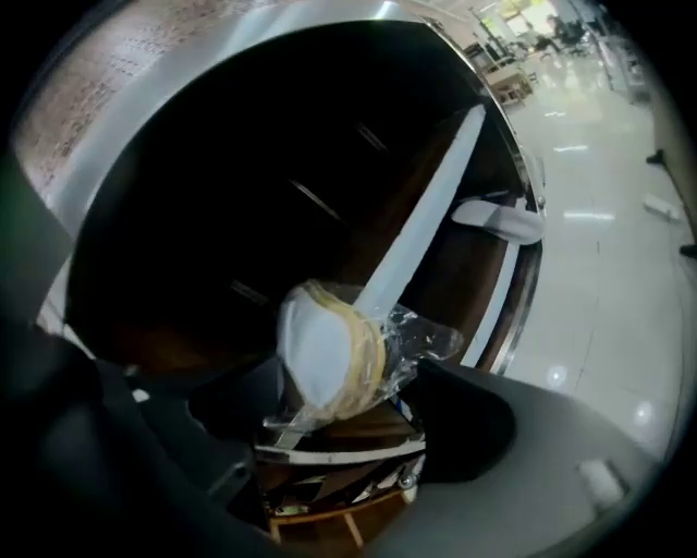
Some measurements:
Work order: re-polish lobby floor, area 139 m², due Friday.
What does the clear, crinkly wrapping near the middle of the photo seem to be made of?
It seems to be made of thin, transparent plastic.
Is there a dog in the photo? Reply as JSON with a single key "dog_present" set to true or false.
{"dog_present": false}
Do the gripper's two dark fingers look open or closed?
The gripper looks at least partly open, with a clear gap between its two dark fingers.
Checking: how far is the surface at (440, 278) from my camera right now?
I'd say 44.5 cm.
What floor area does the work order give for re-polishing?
The work order gives an area of 139 m².
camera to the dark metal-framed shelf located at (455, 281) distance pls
Depth: 40.0 cm.
